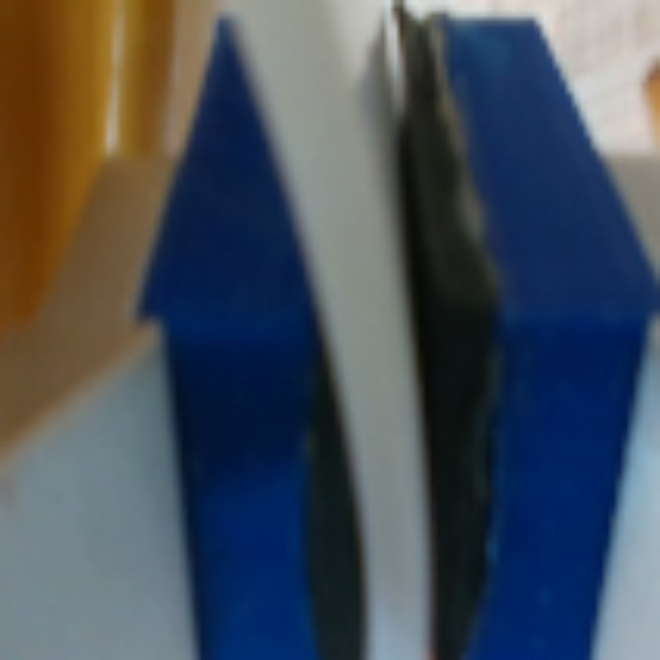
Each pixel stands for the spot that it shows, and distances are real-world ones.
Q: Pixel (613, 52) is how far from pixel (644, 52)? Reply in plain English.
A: The real-world distance between pixel (644, 52) and pixel (613, 52) is approximately 1 centimetre.
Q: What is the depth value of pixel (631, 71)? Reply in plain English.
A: The camera sees pixel (631, 71) at a depth of 27 centimetres.
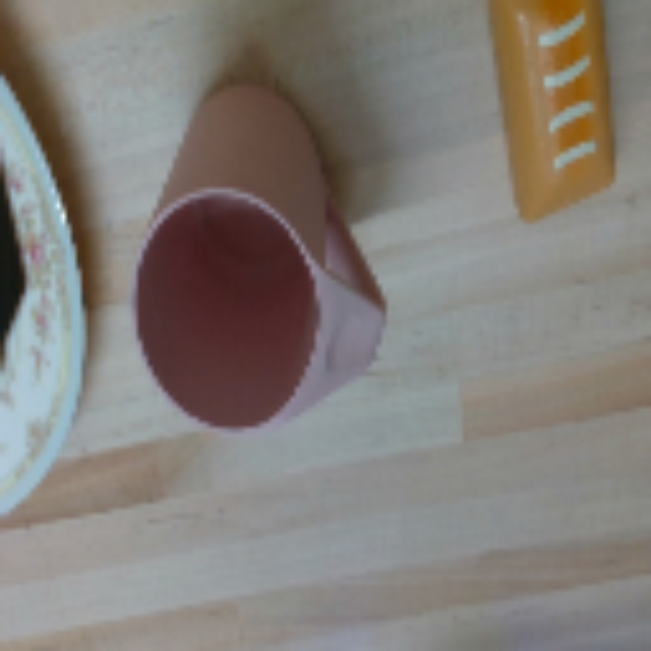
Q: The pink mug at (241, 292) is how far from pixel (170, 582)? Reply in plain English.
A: The real-world distance between pixel (170, 582) and the pink mug at (241, 292) is approximately 17 centimetres.
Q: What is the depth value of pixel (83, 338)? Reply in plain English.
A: The camera sees pixel (83, 338) at a depth of 33 centimetres.
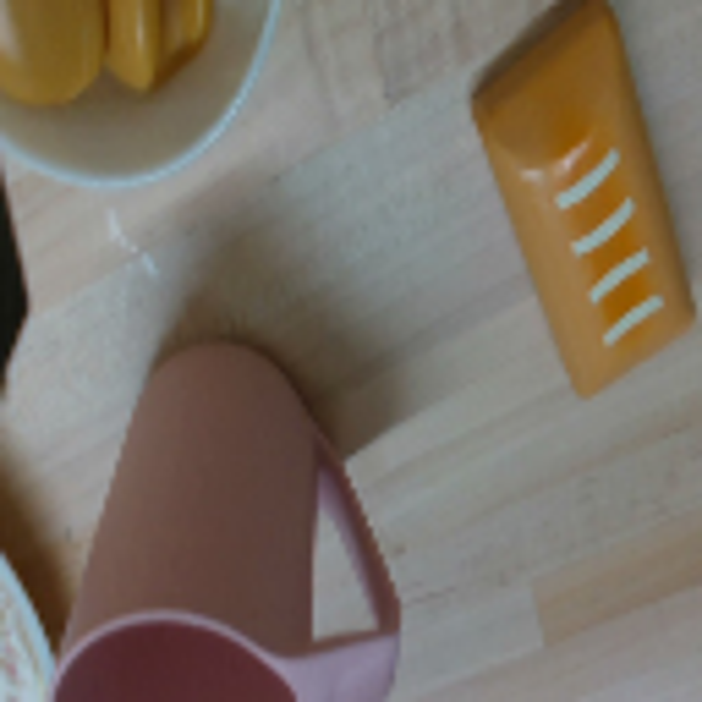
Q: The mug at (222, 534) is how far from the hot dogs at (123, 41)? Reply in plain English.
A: The real-world distance between the hot dogs at (123, 41) and the mug at (222, 534) is approximately 11 centimetres.
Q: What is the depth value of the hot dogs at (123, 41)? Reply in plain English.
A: The camera sees the hot dogs at (123, 41) at a depth of 19 centimetres.
